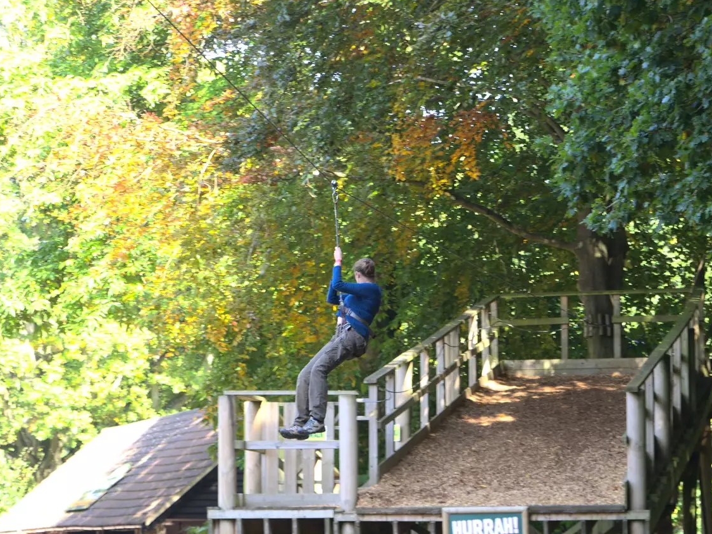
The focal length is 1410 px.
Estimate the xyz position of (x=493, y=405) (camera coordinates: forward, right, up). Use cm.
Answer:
(1733, 169, -171)

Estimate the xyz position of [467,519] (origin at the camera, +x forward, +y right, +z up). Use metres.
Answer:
(12.81, 1.02, -2.31)

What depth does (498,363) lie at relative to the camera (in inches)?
761

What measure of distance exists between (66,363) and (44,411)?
1.70m

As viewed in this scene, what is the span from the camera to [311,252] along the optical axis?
2024 centimetres

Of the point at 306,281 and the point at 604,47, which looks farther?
the point at 306,281

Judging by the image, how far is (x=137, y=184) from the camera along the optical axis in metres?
21.8

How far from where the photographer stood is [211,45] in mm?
22326

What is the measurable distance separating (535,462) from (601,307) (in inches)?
266

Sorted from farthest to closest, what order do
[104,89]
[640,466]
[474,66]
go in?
[104,89], [474,66], [640,466]

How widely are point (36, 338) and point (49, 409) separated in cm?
1094

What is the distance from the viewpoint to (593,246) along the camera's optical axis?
2107 centimetres

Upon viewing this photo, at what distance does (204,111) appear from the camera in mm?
23218

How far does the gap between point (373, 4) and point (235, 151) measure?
2978 millimetres

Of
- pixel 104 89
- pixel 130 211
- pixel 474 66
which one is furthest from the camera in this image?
pixel 104 89

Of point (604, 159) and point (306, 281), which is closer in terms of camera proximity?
point (604, 159)

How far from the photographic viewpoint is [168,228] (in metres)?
21.0

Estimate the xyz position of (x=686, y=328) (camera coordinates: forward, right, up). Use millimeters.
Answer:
(16788, 3945, -737)

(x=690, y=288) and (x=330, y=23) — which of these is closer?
(x=330, y=23)

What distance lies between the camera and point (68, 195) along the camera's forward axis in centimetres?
2735

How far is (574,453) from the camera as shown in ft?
48.8

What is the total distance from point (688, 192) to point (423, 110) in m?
6.55

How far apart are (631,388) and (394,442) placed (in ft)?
10.2
